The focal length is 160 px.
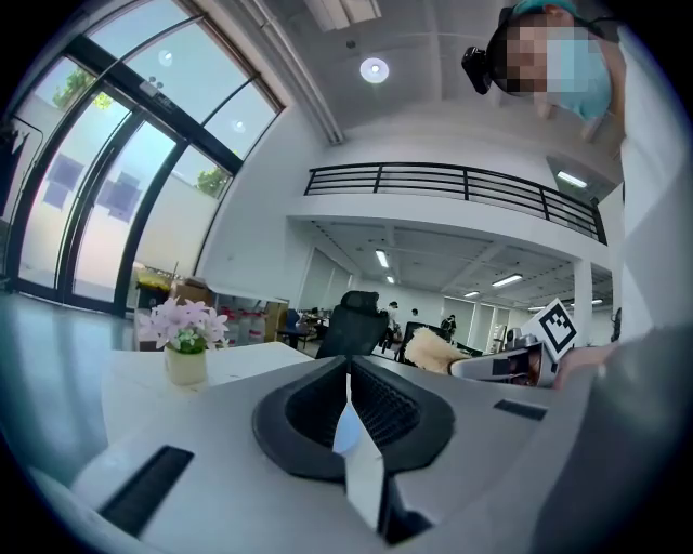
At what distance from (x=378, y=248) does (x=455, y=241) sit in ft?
5.402

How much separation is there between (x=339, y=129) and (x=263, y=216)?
9.093 ft

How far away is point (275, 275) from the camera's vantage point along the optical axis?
10.069 feet

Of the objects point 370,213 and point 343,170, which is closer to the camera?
point 370,213

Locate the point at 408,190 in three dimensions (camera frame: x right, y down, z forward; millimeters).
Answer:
(1058, -1460, 2512)

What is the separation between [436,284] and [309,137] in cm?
550.1

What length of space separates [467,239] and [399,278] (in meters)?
3.080

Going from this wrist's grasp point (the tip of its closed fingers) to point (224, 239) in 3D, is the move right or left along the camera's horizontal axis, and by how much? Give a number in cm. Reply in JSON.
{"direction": "left", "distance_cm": 179.4}

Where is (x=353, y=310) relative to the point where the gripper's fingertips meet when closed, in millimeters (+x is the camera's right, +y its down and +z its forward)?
(44, 216, 1161)

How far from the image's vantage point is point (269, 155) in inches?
91.55

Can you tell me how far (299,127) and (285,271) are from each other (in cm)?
314.6

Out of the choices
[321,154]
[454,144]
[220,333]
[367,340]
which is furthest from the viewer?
[321,154]

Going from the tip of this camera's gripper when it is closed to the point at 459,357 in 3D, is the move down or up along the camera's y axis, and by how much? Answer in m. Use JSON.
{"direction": "down", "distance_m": 0.058}

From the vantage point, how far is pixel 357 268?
20.062 ft

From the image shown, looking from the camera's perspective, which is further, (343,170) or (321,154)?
(321,154)

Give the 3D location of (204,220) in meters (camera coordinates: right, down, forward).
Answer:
(-2.109, -0.828, 1.887)

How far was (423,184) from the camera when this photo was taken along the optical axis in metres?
2.417

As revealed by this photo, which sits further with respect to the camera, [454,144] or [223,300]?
[454,144]

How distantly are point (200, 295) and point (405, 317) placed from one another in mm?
5355

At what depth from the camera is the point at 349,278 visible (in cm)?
637.4

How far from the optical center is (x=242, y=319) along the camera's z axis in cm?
190.7

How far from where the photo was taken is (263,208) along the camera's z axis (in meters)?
2.528

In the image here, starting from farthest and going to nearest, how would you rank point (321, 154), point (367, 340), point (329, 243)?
1. point (329, 243)
2. point (321, 154)
3. point (367, 340)

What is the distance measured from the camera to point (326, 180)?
3.096 m

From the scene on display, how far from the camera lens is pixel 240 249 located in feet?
7.571

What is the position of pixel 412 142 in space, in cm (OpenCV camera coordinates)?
(137.5, -283.6, 274.2)

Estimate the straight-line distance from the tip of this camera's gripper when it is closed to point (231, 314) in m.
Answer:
2.195
